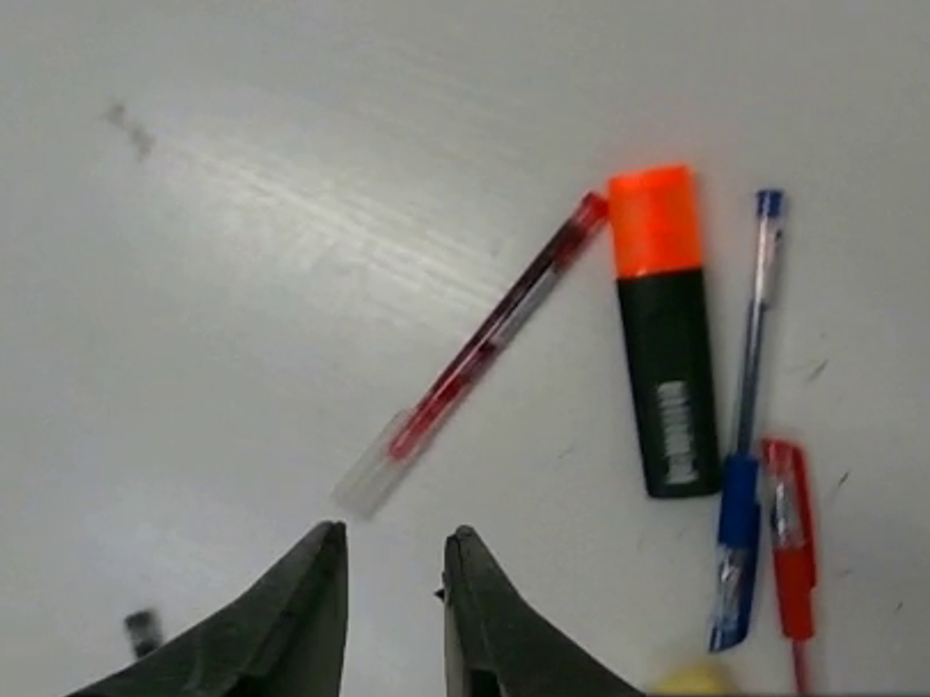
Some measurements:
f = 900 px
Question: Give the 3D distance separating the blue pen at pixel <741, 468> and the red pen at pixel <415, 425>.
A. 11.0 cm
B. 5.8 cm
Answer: A.

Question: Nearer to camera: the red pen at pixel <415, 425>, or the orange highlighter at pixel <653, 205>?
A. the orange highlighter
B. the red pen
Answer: A.

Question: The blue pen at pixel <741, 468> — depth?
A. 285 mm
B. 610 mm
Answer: A.

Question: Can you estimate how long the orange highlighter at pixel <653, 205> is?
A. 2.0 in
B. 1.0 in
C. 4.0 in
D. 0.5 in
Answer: C.

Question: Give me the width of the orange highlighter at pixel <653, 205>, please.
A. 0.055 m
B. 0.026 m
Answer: B.

